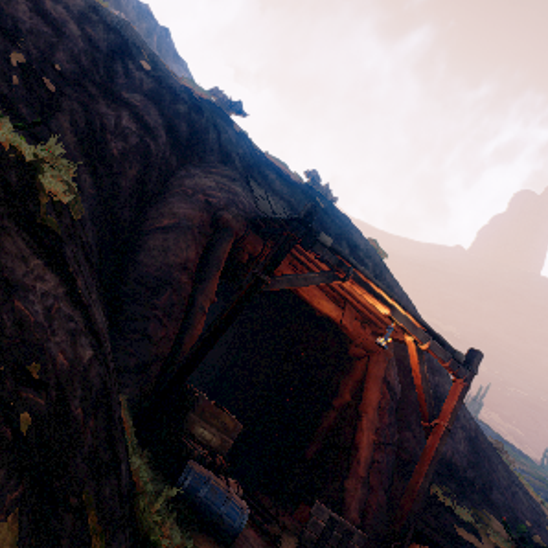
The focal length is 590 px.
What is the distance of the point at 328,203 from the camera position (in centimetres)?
1814

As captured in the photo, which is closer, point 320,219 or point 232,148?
point 232,148

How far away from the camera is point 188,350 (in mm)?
10664

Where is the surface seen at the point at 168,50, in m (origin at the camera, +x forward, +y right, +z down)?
(45.51, -8.70, -18.44)

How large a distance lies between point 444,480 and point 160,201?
9.05 m

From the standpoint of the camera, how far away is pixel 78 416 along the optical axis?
4616mm

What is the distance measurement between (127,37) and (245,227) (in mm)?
6418

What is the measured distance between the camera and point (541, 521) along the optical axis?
17.0 meters

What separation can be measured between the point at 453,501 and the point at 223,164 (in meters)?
9.02

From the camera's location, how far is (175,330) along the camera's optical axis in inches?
416

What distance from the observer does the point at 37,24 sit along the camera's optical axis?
39.0 feet

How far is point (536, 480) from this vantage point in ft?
154

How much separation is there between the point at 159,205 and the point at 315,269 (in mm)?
3609

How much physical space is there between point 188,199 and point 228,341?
9.08 m

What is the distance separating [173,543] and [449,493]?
374 inches

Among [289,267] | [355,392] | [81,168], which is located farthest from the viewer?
[355,392]

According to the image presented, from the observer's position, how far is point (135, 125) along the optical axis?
11868mm

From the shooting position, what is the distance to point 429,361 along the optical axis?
17112 mm

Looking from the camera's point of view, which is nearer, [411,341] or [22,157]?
[22,157]

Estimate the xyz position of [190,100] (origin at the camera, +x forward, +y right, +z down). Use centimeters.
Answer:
(1388, -208, -431)

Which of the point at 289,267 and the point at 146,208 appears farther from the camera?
the point at 289,267

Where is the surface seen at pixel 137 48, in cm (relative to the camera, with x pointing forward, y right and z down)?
(1445, -361, -595)

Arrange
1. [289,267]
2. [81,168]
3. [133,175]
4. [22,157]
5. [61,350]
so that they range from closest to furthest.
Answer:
[61,350] < [22,157] < [81,168] < [133,175] < [289,267]
